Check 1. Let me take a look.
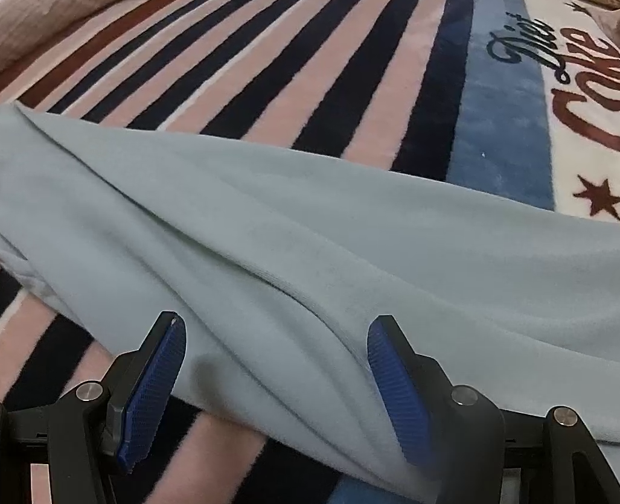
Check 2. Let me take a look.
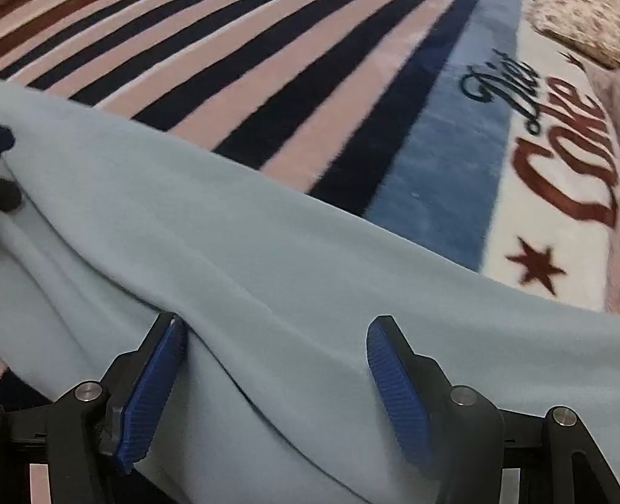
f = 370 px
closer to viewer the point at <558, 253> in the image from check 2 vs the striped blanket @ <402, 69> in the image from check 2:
the point at <558, 253> in the image from check 2
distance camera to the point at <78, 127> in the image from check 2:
198 mm
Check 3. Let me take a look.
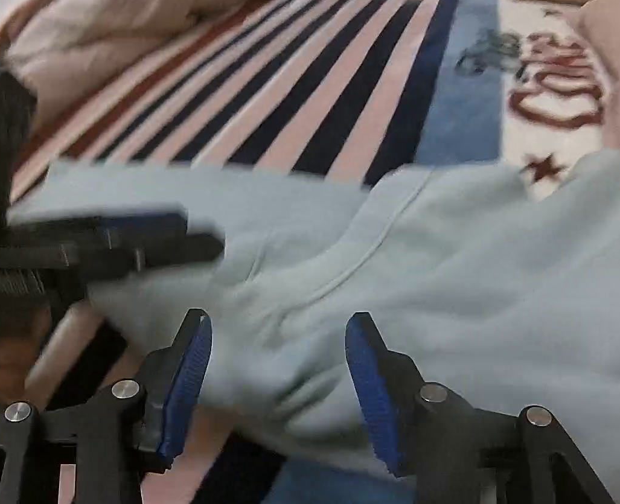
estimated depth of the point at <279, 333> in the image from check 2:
142 mm
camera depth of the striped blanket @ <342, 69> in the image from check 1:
269 mm
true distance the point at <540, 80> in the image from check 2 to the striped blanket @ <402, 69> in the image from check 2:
170 mm
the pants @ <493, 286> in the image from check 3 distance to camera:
169 mm
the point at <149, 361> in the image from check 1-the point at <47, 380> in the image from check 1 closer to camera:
the point at <149, 361> in the image from check 1
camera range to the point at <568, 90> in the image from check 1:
229 mm
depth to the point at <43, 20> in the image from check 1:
388 mm
